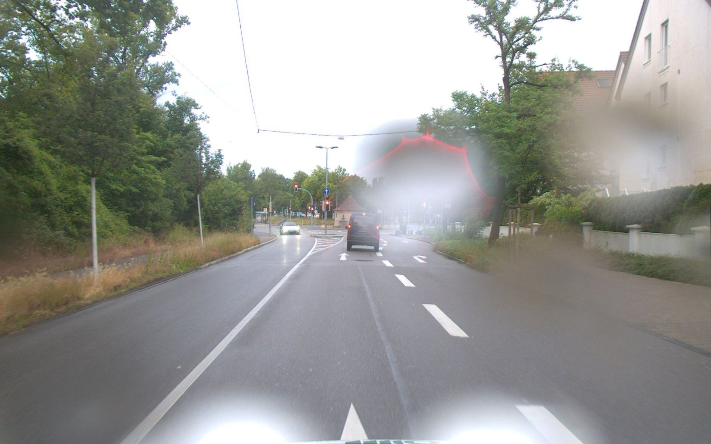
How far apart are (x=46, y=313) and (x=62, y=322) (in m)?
0.30

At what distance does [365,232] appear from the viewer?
2882 cm

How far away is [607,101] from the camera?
42.6 metres

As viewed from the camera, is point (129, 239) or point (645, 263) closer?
point (645, 263)

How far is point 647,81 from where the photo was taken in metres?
29.1

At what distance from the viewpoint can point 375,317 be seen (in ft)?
30.3

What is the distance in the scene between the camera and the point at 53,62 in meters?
16.0

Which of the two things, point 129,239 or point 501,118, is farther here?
point 129,239

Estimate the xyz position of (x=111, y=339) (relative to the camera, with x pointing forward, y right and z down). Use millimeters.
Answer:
(7798, -3255, 1509)

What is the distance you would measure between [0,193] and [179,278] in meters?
7.55

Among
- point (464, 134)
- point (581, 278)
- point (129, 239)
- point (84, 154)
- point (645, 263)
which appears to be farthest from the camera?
point (129, 239)

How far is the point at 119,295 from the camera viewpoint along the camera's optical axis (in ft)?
40.5

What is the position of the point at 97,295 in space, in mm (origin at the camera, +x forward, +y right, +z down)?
(11939, -5262, 1464)

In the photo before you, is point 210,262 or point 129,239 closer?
point 210,262

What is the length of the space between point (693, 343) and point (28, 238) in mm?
19194

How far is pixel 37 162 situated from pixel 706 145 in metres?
25.1

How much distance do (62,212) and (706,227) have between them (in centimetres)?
2205

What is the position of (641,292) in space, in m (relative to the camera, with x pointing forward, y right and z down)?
(12.99, 6.09, 1.54)

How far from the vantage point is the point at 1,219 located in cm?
1867

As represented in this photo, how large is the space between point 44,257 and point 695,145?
24.9 meters

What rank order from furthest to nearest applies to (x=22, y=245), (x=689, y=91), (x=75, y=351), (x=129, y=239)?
(x=129, y=239) > (x=689, y=91) > (x=22, y=245) > (x=75, y=351)

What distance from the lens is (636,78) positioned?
30494 mm

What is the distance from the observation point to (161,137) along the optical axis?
40.2 metres
